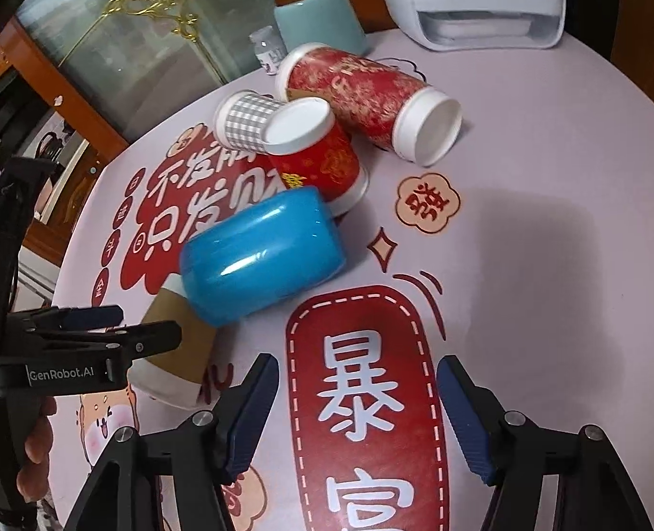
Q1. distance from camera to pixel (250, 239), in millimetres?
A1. 175 millimetres

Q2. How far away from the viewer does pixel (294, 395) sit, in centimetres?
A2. 18.3 centimetres

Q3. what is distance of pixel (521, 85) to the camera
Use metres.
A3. 0.240 metres

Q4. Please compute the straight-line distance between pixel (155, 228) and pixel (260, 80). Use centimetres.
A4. 30.9 centimetres

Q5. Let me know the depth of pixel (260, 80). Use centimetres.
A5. 43.2 centimetres

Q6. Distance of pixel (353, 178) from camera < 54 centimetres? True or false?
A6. true

